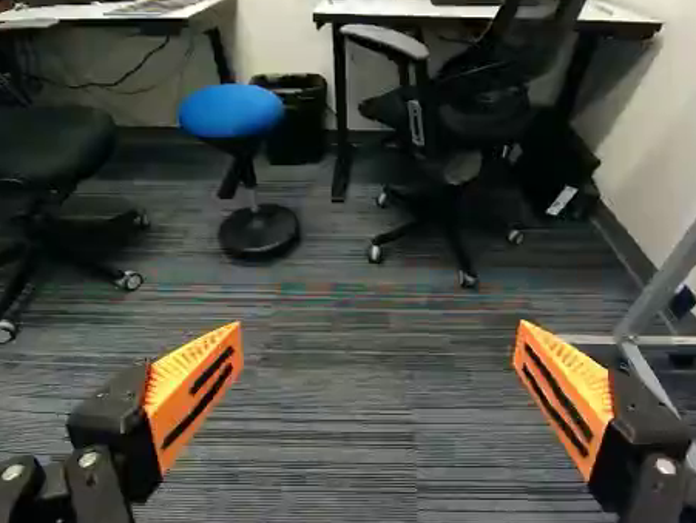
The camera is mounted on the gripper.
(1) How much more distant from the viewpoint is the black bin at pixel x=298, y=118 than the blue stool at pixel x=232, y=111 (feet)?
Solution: 2.4 ft
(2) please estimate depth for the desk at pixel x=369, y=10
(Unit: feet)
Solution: 4.3 ft
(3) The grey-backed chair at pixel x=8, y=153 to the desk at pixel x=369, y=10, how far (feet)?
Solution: 4.0 ft
